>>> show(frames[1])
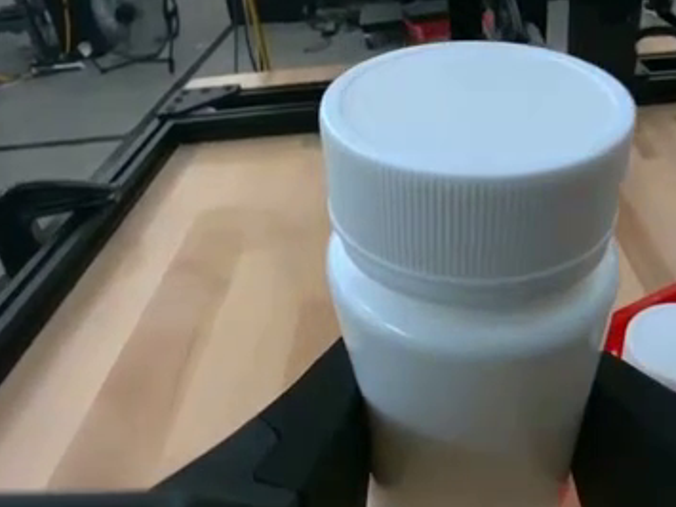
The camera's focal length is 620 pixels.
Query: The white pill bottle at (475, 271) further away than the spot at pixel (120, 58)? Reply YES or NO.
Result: NO
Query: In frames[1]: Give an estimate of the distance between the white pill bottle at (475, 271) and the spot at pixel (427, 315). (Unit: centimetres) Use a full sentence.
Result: The distance of the white pill bottle at (475, 271) from the spot at pixel (427, 315) is about 0.8 cm.
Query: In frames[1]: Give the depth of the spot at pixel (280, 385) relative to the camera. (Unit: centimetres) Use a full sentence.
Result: Looking through the camera, the spot at pixel (280, 385) is about 28.2 cm away.
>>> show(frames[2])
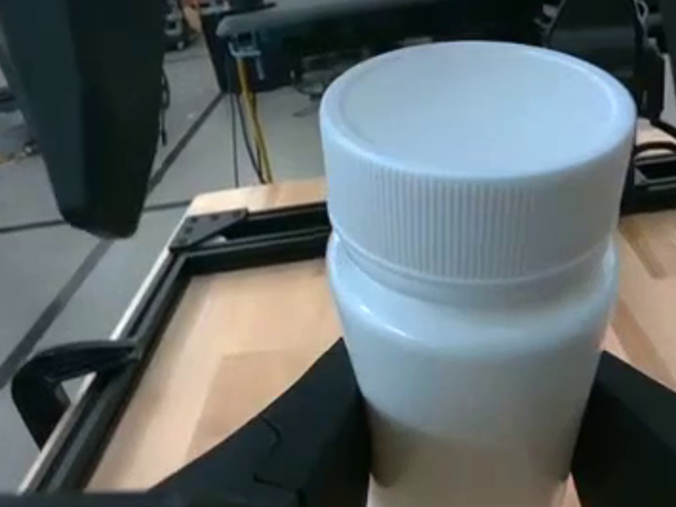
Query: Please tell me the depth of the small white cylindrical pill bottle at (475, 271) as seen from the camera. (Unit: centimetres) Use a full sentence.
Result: From the viewpoint of this photo, the small white cylindrical pill bottle at (475, 271) is 6.1 cm away.
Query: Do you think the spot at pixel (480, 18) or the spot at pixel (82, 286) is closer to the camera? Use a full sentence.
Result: Weighing the spot at pixel (480, 18) against the spot at pixel (82, 286) for camera distance, the nearer is the spot at pixel (480, 18).
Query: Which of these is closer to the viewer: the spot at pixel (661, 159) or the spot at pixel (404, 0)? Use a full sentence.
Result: Out of the spot at pixel (661, 159) and the spot at pixel (404, 0), closest to the camera is the spot at pixel (661, 159).
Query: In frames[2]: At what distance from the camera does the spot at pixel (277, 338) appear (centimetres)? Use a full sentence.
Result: Seen from the camera, the spot at pixel (277, 338) lies at a depth of 44.4 cm.
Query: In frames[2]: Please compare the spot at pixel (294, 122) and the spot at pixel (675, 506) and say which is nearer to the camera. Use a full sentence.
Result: The spot at pixel (294, 122) and the spot at pixel (675, 506) differ in depth, and the closer of them is the spot at pixel (675, 506).
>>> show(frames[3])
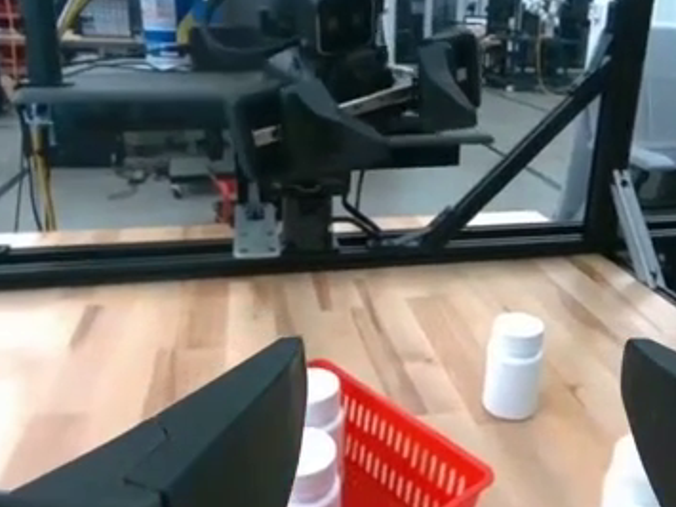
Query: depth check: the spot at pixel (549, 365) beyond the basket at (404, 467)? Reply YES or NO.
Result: YES
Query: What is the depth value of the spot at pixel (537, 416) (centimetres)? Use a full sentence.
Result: The z-distance from the camera to the spot at pixel (537, 416) is 44.0 cm.
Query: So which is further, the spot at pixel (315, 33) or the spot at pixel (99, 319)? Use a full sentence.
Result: Of the spot at pixel (315, 33) and the spot at pixel (99, 319), the one with the larger depth is the spot at pixel (99, 319).
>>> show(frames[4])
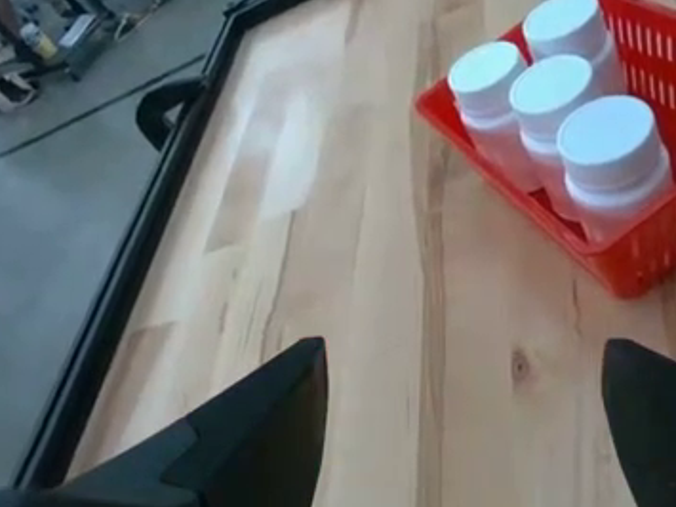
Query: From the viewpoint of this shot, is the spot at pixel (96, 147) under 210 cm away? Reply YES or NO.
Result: NO
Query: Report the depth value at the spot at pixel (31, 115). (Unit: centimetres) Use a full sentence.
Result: In this image, the depth of the spot at pixel (31, 115) is roughly 409.8 cm.
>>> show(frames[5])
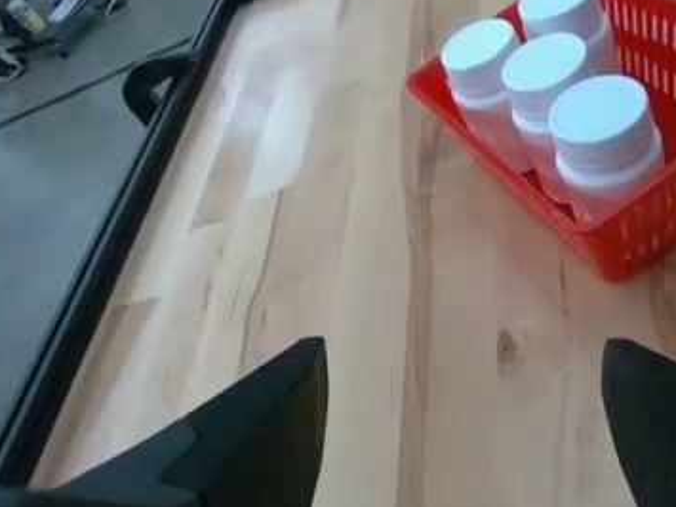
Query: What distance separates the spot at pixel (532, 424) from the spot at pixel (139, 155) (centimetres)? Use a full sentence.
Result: Measured point to point, the spot at pixel (532, 424) and the spot at pixel (139, 155) are 40.1 cm apart.
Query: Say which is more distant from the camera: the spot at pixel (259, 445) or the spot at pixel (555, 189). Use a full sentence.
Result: Comparing the spot at pixel (259, 445) with the spot at pixel (555, 189), the object at greater depth is the spot at pixel (555, 189).
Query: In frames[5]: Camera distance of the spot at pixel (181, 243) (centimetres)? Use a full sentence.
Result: In camera coordinates, the spot at pixel (181, 243) has a depth of 43.9 cm.
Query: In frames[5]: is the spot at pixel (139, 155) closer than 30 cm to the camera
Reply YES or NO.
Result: NO
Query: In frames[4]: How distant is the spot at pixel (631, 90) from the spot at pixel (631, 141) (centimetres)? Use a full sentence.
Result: Taking depth into account, the spot at pixel (631, 141) and the spot at pixel (631, 90) are 12.9 cm apart.
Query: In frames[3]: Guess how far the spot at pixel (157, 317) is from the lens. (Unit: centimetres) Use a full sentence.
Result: The spot at pixel (157, 317) is at a depth of 59.6 cm.
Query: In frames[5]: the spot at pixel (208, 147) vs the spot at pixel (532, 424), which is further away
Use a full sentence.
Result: Of the spot at pixel (208, 147) and the spot at pixel (532, 424), the camera is farther from the spot at pixel (208, 147).
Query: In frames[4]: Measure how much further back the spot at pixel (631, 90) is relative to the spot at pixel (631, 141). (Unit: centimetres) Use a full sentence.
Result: The depth of the spot at pixel (631, 90) exceeds that of the spot at pixel (631, 141) by 10.7 cm.
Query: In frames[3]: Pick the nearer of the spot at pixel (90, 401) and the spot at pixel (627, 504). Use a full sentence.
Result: Between the spot at pixel (90, 401) and the spot at pixel (627, 504), the one more in the foreground is the spot at pixel (627, 504).
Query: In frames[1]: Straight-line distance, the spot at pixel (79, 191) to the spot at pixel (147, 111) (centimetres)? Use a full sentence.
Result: Measured point to point, the spot at pixel (79, 191) and the spot at pixel (147, 111) are 286.4 cm apart.
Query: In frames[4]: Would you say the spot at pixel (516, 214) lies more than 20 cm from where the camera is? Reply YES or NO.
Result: YES
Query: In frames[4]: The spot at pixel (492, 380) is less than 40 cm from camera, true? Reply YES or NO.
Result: YES
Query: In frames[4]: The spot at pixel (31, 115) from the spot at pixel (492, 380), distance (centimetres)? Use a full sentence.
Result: Measured point to point, the spot at pixel (31, 115) and the spot at pixel (492, 380) are 440.8 cm apart.
